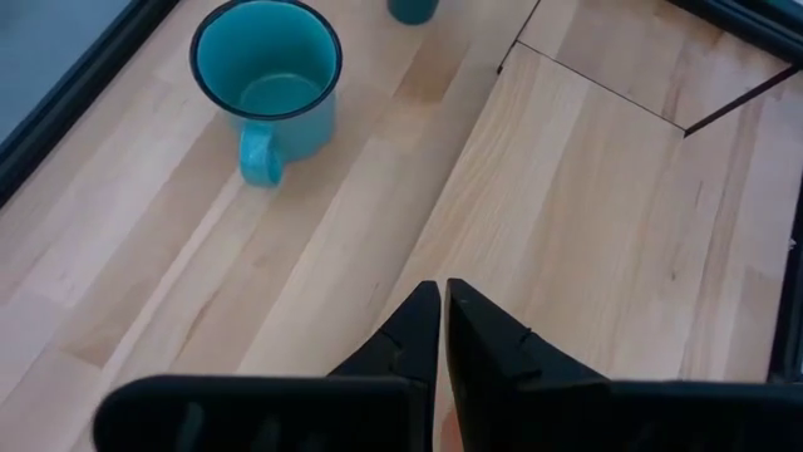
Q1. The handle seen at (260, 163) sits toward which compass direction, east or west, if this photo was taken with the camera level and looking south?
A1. east

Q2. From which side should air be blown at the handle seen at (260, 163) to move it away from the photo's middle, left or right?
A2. right

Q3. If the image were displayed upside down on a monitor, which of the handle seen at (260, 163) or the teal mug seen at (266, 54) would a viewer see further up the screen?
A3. the handle

